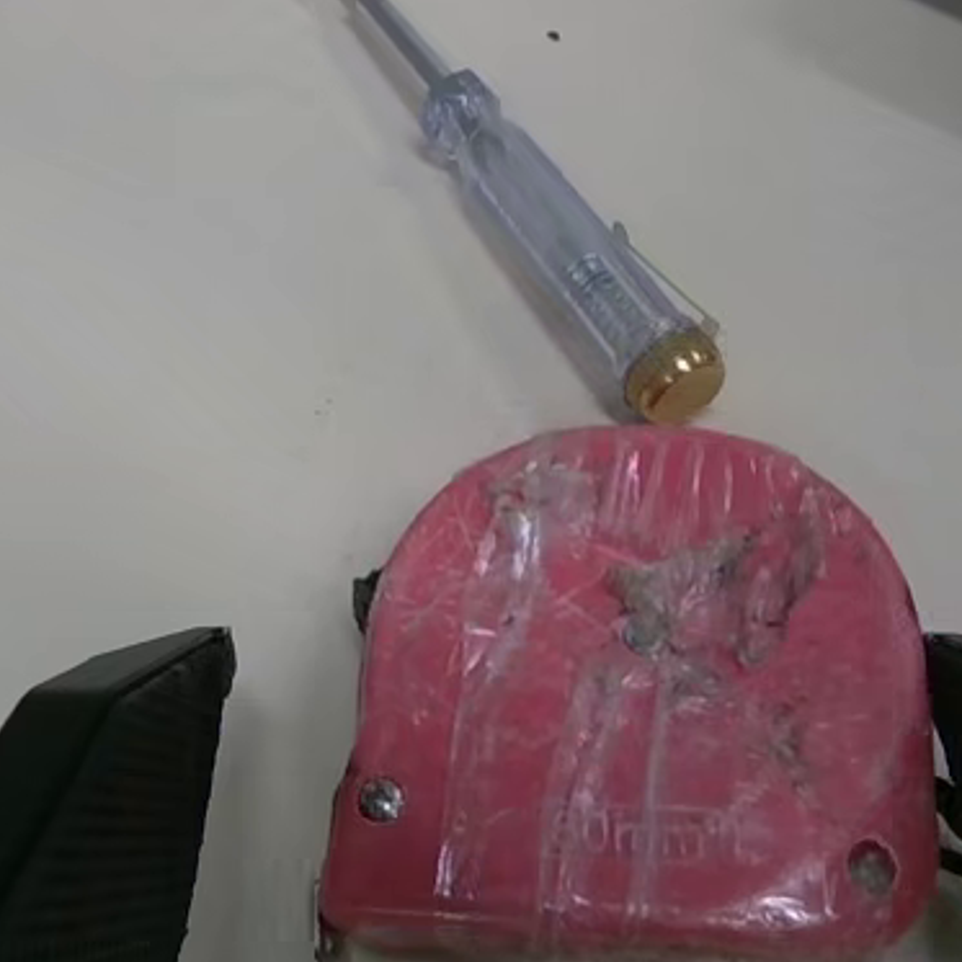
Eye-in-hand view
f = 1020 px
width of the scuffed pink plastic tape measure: 51 mm
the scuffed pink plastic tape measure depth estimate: 93 mm
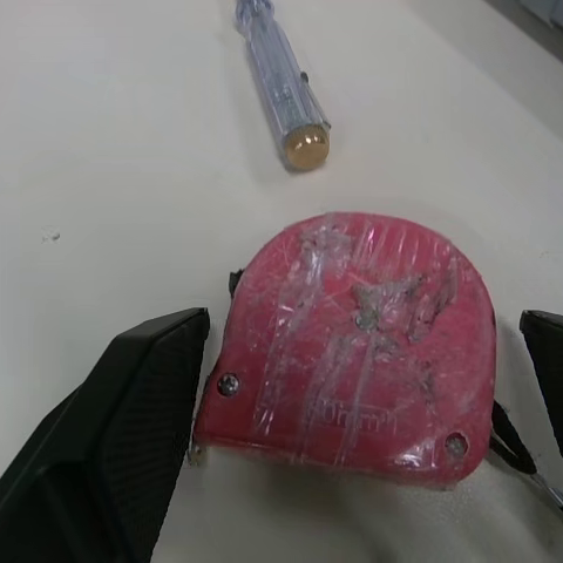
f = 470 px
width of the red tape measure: 50 mm
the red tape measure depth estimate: 85 mm
